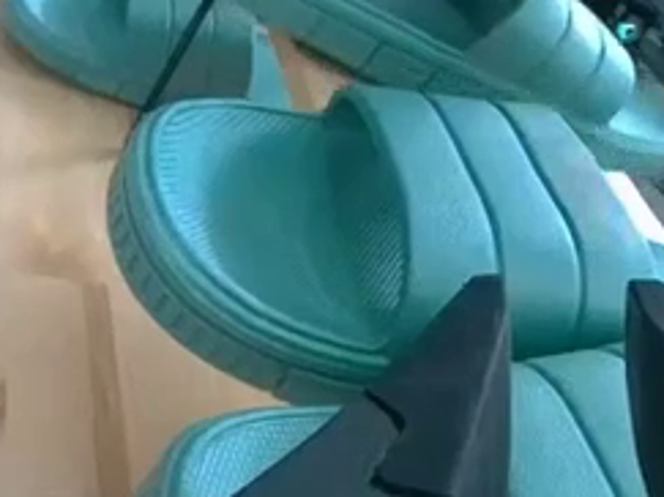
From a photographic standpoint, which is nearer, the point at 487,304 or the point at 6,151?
the point at 487,304

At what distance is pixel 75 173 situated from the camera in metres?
0.477

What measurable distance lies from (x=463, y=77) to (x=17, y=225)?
0.711 ft

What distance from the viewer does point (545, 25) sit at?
13.50 inches

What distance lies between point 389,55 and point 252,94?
0.235 m

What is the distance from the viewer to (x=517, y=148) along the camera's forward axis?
25.0cm

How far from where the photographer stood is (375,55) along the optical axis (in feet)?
1.096

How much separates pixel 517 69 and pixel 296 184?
0.478ft

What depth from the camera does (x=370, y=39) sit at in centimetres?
33.1

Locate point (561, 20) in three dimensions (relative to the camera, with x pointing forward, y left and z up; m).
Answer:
(0.350, -0.093, 0.093)

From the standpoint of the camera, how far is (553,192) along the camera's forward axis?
23.8 centimetres

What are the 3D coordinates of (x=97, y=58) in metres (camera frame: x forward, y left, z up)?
(0.517, 0.127, 0.106)

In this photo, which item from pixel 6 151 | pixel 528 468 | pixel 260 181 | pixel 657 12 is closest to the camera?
pixel 528 468

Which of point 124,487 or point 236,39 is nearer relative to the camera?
point 124,487

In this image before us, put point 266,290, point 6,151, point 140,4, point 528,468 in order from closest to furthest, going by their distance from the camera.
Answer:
point 528,468, point 266,290, point 6,151, point 140,4

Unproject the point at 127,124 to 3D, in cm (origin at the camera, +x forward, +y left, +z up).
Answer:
(52.5, 11.2, 7.1)

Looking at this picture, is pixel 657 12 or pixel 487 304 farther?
pixel 657 12

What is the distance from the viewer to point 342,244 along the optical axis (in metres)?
0.228

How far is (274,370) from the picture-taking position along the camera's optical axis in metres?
0.203

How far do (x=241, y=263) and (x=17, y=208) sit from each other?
26.7cm

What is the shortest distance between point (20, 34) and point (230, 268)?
36.5 cm

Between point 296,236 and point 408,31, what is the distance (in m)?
0.144

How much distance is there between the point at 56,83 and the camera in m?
0.522
